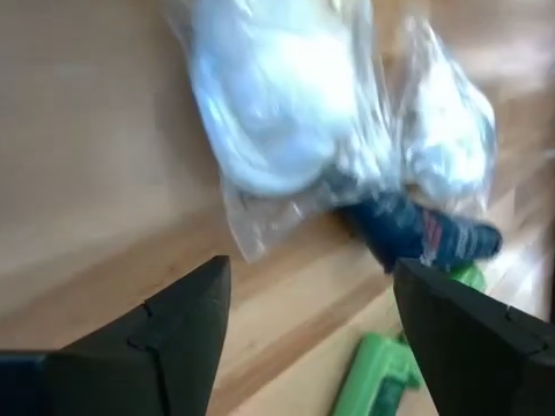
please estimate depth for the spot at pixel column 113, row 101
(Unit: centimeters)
10.5
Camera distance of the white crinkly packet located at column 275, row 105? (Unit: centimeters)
11.3
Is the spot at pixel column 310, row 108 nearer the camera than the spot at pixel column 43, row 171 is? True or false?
False.
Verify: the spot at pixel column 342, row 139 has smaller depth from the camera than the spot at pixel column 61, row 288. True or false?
False.
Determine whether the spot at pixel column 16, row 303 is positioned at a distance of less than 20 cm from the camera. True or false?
True.
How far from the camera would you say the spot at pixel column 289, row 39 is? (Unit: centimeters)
11.4
